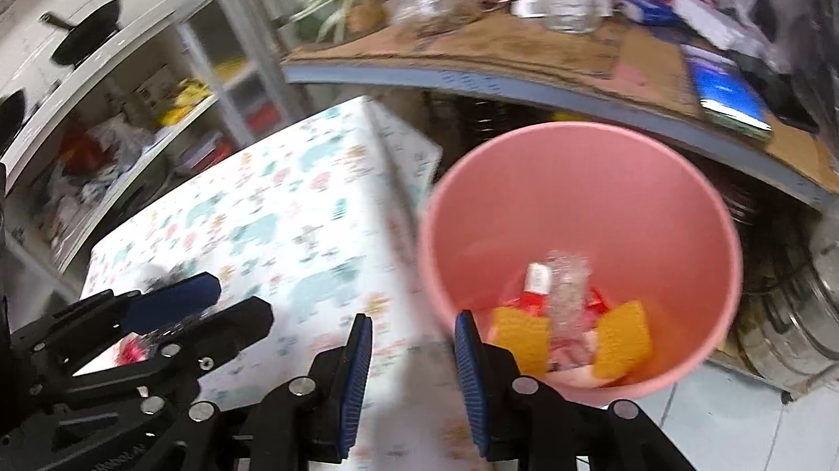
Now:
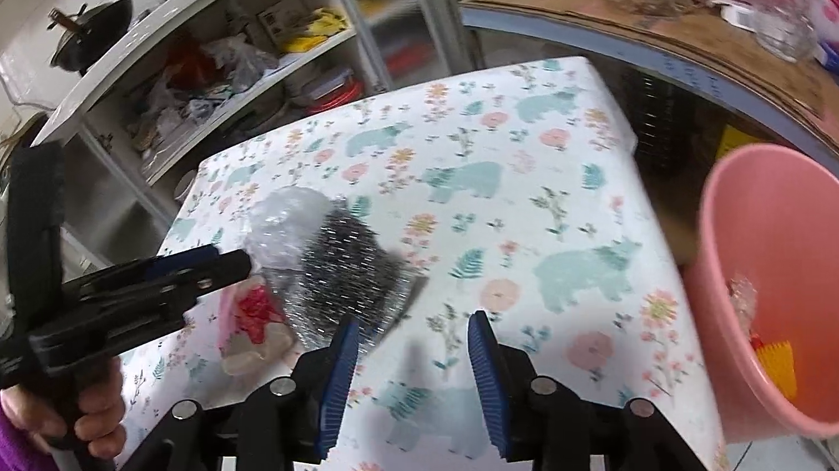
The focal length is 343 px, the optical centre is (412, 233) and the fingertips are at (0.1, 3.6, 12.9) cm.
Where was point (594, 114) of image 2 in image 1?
[354, 150]
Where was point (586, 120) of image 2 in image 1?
[346, 158]
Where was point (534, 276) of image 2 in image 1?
[289, 298]
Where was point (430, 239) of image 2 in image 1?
[228, 284]
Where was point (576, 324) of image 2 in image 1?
[313, 330]
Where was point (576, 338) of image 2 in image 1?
[312, 341]
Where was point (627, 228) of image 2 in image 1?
[359, 245]
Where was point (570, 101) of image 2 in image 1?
[337, 144]
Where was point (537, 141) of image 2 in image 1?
[307, 187]
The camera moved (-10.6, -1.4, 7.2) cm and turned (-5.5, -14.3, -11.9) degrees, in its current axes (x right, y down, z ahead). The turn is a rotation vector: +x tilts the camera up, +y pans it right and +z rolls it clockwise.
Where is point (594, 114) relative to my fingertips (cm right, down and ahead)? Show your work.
Match in image 1: (354, 150)
Lens distortion: too large to triangulate
Estimated depth ~ 23.9 cm
Right of the camera ~ 14.8 cm
Down from the camera ~ -9.8 cm
From the fingertips = (right, down, depth) - fingertips = (14.8, -9.8, 23.9) - (0.1, 3.6, 12.9) = (14.7, -13.4, 11.0) cm
Would the fingertips close on that exact spot? no
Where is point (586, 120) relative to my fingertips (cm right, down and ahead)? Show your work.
Match in image 1: (346, 158)
Lens distortion: too large to triangulate
Estimated depth ~ 23.9 cm
Right of the camera ~ 14.0 cm
Down from the camera ~ -9.1 cm
From the fingertips = (right, down, depth) - fingertips = (14.0, -9.1, 23.9) - (0.1, 3.6, 12.9) = (13.9, -12.7, 11.0) cm
Would the fingertips close on that exact spot? no
